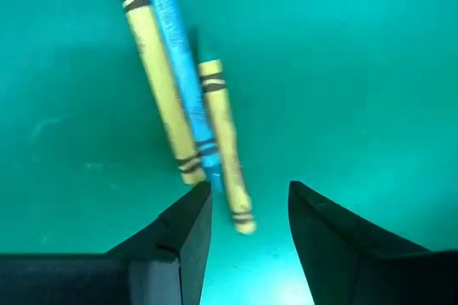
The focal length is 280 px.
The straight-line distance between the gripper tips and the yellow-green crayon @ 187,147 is 1.3 inches.
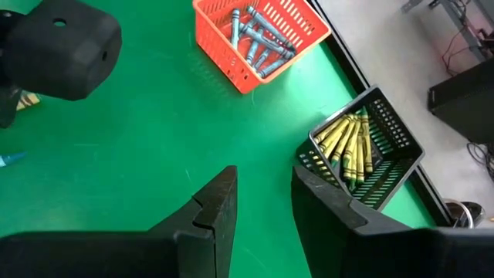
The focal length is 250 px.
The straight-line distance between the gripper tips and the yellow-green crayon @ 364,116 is 11.2 inches.
